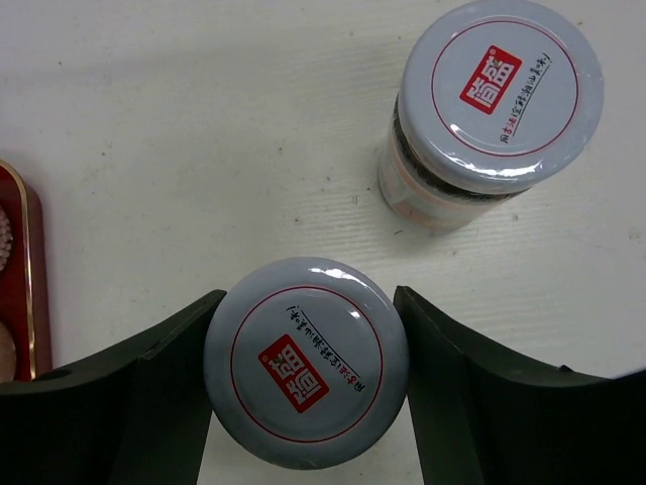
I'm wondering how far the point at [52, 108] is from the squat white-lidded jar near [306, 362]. Estimated: 22.6 cm.
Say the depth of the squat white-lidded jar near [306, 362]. The squat white-lidded jar near [306, 362] sits about 11.2 cm away.
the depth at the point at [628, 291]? 20.3 cm or so.
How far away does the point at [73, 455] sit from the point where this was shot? Around 6.0 cm.
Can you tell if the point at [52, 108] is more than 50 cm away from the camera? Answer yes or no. no
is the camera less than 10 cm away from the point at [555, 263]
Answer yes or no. no
